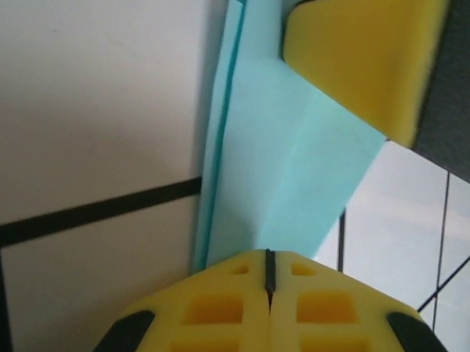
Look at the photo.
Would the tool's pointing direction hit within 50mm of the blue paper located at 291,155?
Yep
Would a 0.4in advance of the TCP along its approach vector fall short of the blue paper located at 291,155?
Yep
